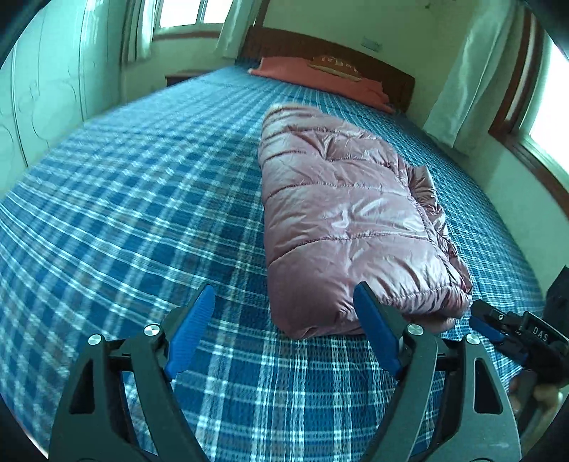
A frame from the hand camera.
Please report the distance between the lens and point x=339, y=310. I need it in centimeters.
About 12.0 cm
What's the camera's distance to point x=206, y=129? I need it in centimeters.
About 38.5 cm
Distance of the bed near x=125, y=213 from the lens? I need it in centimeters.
About 20.2 cm
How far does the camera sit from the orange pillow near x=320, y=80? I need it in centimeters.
About 111.3 cm
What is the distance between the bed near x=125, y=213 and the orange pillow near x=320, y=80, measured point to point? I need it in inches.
About 53.2 in
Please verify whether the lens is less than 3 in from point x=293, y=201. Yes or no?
No
